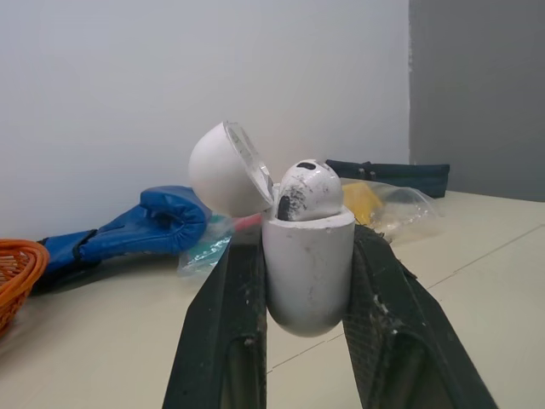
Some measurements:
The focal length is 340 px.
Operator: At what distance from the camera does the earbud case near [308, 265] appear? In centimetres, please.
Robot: 7.0
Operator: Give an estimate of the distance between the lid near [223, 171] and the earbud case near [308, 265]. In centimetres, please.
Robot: 2.6
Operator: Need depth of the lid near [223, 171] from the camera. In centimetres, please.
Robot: 6.9
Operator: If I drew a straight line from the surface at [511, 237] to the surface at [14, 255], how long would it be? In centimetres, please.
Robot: 64.6
